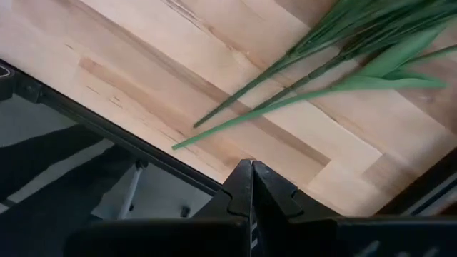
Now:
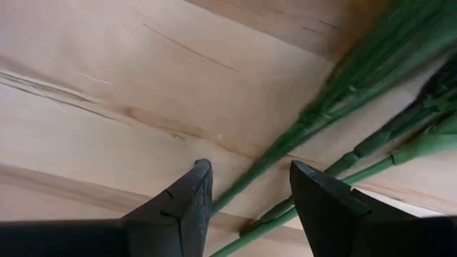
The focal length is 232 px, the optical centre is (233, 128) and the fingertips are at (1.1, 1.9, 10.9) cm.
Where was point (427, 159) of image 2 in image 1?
[352, 94]
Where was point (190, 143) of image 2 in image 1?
[233, 53]
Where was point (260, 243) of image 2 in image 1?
[248, 125]
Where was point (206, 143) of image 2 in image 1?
[241, 55]
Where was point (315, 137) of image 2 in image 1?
[293, 66]
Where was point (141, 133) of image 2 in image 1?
[212, 41]
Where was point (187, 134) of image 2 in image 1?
[233, 47]
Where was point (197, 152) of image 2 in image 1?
[235, 59]
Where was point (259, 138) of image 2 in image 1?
[267, 57]
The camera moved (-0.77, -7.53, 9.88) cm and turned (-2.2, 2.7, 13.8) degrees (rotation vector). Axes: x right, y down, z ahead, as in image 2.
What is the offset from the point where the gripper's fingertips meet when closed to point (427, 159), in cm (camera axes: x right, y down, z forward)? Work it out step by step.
In image 1: (352, 94)
Lens distortion: small
With the camera's turn undone = (352, 94) rotated by (2.2, -2.7, -13.8) degrees = (327, 60)
Disparity in x = 327 - 427 = -100 px
Pixels from centre = 327 - 233 = 94 px
Depth = (focal length × move right - pixels from centre × move ahead) / disparity = (232 × (-0.77) - 94 × 9.88) / (-100) = (-178.64 - 928.72) / (-100) = -1107.36 / (-100) = 11.1 cm
Right of the camera = (x - centre x) × depth / focal length = (427 - 233) × 11.1 / 232 = 9.3 cm
Down from the camera = (y - centre y) × depth / focal length = (159 - 128) × 11.1 / 232 = 1.5 cm
Offset = (right, down, depth) - fingertips = (9.3, 1.5, 11.1) - (1.1, 1.9, 10.9) = (8.2, -0.4, 0.2) cm
Between the fingers? no
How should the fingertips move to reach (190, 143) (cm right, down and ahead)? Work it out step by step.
In image 1: (233, 53)
Lens distortion: small
With the camera's turn undone = (233, 53) rotated by (2.2, -2.7, -13.8) degrees = (203, 46)
Disparity in y = 46 - 143 = -97 px
Pixels from centre = 46 - 128 = -82 px
Depth = (focal length × move down - pixels from centre × move ahead) / disparity = (232 × (-7.53) - (-82) × 9.88) / (-97) = (-1746.96 - (-810.16)) / (-97) = -936.8 / (-97) = 9.7 cm
Right of the camera = (x - centre x) × depth / focal length = (190 - 233) × 9.7 / 232 = -1.8 cm
Down from the camera = (y - centre y) × depth / focal length = (143 - 128) × 9.7 / 232 = 0.6 cm
Offset = (right, down, depth) - fingertips = (-1.8, 0.6, 9.7) - (1.1, 1.9, 10.9) = (-2.9, -1.3, -1.2) cm
Between the fingers? maybe
